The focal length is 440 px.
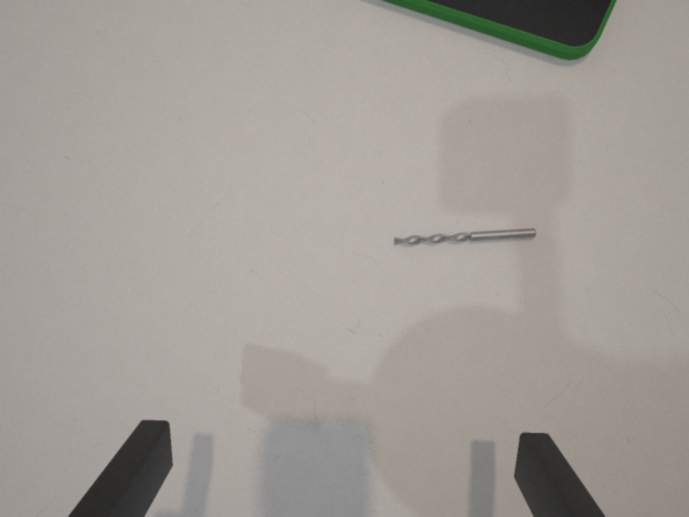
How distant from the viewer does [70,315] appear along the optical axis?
0.211 metres

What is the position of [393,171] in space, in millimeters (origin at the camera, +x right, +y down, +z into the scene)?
(22, -38, 190)

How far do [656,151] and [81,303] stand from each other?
0.858ft

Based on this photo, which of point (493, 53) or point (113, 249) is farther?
point (113, 249)

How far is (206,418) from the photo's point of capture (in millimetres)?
195

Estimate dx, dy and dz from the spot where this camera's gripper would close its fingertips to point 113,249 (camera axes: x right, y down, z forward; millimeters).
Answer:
(-111, -63, 76)

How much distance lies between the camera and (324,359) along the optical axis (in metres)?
0.189

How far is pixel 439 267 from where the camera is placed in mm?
184

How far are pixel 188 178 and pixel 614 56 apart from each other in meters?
0.192

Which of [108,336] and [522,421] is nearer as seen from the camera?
[522,421]

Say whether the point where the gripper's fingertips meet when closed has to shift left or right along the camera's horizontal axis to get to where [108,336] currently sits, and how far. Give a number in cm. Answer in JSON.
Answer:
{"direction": "left", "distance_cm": 11.1}

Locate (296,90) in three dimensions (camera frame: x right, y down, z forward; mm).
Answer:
(-22, -77, 201)

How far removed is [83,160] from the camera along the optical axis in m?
0.216

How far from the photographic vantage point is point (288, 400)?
19.0 cm

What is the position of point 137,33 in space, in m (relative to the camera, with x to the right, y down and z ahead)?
(-0.103, -0.112, 0.217)

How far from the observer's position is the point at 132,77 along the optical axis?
216mm

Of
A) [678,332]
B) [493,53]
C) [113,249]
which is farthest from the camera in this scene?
[113,249]

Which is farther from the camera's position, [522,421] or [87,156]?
[87,156]

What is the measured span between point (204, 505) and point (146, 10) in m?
0.237

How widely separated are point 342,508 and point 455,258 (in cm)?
11.5

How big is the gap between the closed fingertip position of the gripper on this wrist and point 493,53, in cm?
16.9

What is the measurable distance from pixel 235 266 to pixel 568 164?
0.149 m

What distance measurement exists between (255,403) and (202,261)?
0.068 metres

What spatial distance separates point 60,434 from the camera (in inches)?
8.12

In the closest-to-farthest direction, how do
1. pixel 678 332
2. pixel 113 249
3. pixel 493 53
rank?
pixel 678 332 → pixel 493 53 → pixel 113 249

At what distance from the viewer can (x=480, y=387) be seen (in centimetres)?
17.7
